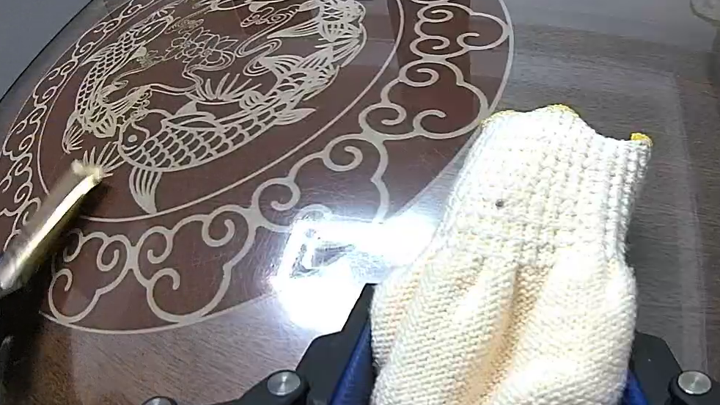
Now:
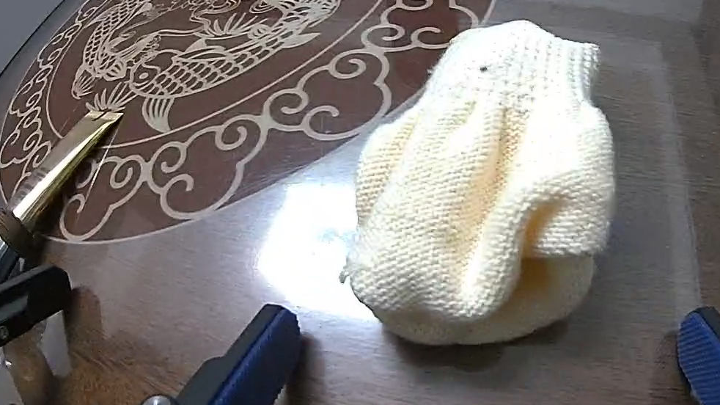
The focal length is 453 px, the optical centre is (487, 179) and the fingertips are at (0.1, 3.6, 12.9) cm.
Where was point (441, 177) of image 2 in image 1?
[439, 361]
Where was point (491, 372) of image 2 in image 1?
out of view
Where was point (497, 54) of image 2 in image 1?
[520, 174]
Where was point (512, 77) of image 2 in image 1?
[533, 216]
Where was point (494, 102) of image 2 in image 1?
[507, 259]
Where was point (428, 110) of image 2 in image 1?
[431, 269]
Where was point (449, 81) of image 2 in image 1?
[458, 222]
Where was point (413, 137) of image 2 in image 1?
[414, 306]
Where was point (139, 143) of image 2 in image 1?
[125, 221]
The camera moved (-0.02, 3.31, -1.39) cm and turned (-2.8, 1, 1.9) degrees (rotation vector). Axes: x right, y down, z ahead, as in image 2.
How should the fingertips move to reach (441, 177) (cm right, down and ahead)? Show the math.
In image 1: (439, 361)
Lens distortion: small
Corrected for the turn = (439, 361) rotated by (2.8, -1, -1.9) degrees = (438, 338)
Parallax in y = 338 - 177 = 161 px
Pixels from centre = 338 - 179 = 159 px
Depth = (focal length × move down - pixels from centre × move ahead) / parallax = (453 × 3.31 - 159 × (-1.39)) / 161 = (1499.43 - (-221.01)) / 161 = 1720.44 / 161 = 10.7 cm
Right of the camera = (x - centre x) × depth / focal length = (441 - 487) × 10.7 / 453 = -1.1 cm
Down from the camera = (y - centre y) × depth / focal length = (177 - 179) × 10.7 / 453 = 0.0 cm
From the fingertips = (right, down, depth) - fingertips = (-1.1, 0.0, 10.7) - (0.1, 3.6, 12.9) = (-1.2, -3.6, -2.2) cm
Would closing now pinch that exact spot? no
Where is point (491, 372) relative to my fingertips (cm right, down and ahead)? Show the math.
In image 1: out of view, so can't triangulate
Estimated depth ≈ 11.3 cm
Right of the camera ≈ 0.1 cm
Down from the camera ≈ 5.1 cm
From the fingertips = (right, down, depth) - fingertips = (0.1, 5.1, 11.3) - (0.1, 3.6, 12.9) = (0.0, 1.5, -1.6) cm
Would closing now pinch that exact spot? maybe
